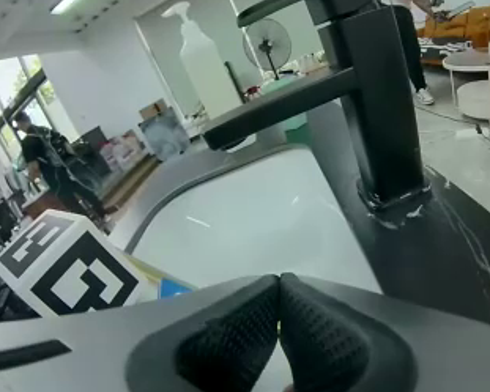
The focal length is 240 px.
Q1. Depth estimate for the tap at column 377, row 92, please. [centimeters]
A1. 13.9 centimeters

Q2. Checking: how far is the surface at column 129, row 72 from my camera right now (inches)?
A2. 160.9 inches

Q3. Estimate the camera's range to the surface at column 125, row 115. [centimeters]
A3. 454.8 centimeters

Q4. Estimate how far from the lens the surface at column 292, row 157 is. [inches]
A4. 15.7 inches

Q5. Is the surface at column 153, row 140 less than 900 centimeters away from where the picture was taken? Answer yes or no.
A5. Yes

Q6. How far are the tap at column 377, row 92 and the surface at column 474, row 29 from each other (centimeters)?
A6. 317.9 centimeters

